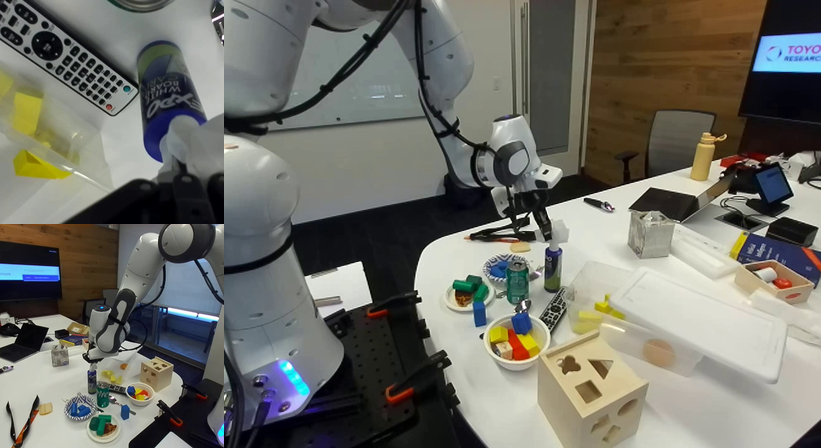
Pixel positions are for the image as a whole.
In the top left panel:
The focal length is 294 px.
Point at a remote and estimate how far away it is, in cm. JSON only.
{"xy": [47, 49], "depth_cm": 28.6}
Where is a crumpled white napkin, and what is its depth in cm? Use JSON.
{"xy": [213, 143], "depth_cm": 15.5}
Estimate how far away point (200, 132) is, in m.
0.16
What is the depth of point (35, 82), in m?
0.33
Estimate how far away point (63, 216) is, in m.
0.47
